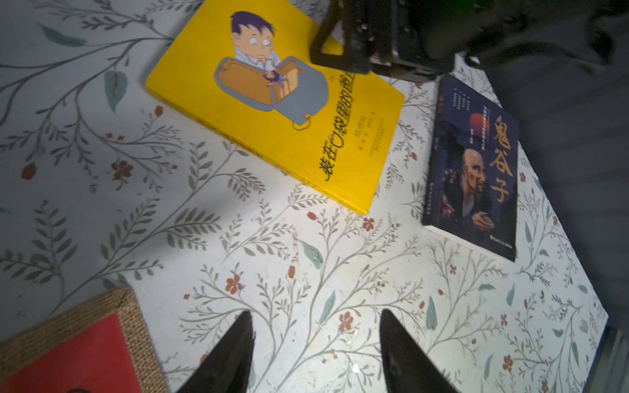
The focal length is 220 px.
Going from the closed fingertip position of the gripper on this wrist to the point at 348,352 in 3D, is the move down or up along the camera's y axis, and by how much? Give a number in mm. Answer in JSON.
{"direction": "down", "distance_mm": 82}

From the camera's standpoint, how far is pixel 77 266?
0.142 m

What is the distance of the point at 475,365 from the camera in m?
0.251

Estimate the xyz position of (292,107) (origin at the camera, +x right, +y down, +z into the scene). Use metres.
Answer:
(-0.021, -0.078, 0.206)

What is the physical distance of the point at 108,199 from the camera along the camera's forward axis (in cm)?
15.4

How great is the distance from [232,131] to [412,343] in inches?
7.07

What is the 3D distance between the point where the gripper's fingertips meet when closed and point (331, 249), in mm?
117

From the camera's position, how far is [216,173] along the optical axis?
0.184 m

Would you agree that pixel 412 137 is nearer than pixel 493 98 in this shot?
Yes

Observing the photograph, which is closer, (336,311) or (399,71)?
(399,71)

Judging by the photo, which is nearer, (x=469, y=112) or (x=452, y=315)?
(x=452, y=315)

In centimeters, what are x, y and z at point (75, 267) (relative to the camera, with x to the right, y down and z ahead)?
(-15.4, 4.3, 14.2)

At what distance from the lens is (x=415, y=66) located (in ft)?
0.545

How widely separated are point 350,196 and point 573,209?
1.399ft

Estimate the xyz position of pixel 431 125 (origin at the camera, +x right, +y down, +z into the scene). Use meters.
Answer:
(0.158, -0.089, 0.296)

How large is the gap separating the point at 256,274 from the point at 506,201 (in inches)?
13.16

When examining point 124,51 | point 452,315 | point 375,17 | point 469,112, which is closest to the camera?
point 375,17

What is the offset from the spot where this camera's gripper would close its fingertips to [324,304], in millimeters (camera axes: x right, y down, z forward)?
(9, 41, 104)

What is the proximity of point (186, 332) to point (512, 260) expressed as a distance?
365 millimetres

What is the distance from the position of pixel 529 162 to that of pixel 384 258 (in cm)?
36.5

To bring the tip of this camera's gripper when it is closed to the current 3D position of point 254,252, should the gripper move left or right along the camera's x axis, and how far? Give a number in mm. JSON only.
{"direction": "left", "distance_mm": 51}

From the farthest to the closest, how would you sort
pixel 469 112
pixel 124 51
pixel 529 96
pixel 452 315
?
pixel 529 96 > pixel 469 112 > pixel 452 315 > pixel 124 51

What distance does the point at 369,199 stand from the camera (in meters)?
0.224

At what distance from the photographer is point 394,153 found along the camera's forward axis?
0.262m

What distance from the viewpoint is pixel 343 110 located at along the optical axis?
0.739 ft

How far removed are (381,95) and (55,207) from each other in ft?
0.940

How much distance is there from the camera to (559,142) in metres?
0.347
